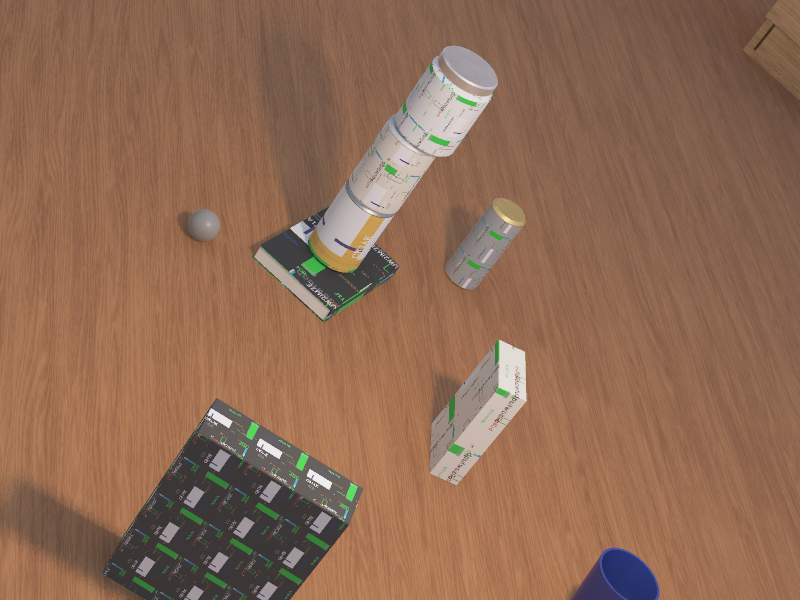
What is the distance between the camera and the box seen at (234, 517)?
Options: 5.4 ft | 0.6 ft | 1.2 ft | 2.5 ft
Answer: 5.4 ft
